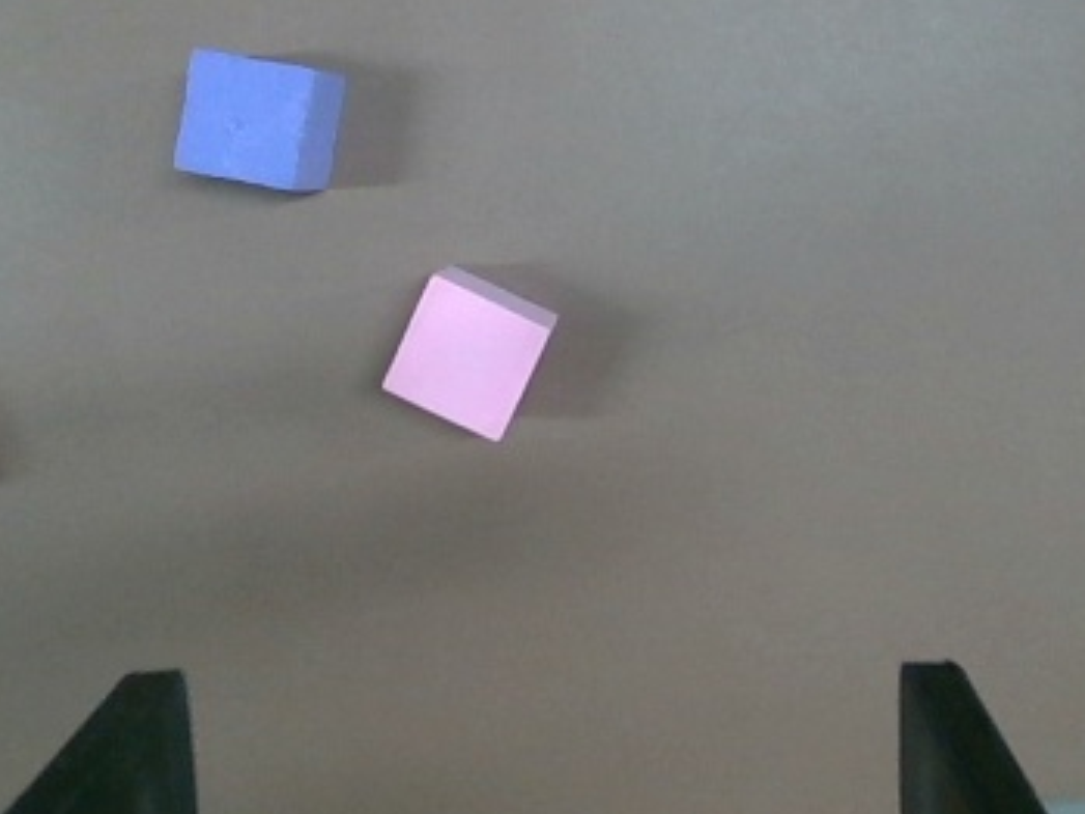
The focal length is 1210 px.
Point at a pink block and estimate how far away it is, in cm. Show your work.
Pixel: (474, 346)
Opposite edges: (441, 414), (500, 287)
Span in pixels = √((500 − 441)² + (414 − 287)²) = 140 px
True span ≈ 6.7 cm
Distance = focal length × true span ÷ span in pixels = 1210 × 6.7 ÷ 140 = 57.9 cm
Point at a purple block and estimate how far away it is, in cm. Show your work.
Pixel: (259, 122)
Opposite edges: (184, 108), (337, 136)
Span in pixels = √((337 − 184)² + (136 − 108)²) = 156 px
True span ≈ 7.3 cm
Distance = focal length × true span ÷ span in pixels = 1210 × 7.3 ÷ 156 = 56.6 cm
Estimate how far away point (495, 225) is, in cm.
62.6
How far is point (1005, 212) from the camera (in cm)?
62.2
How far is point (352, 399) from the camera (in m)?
0.633
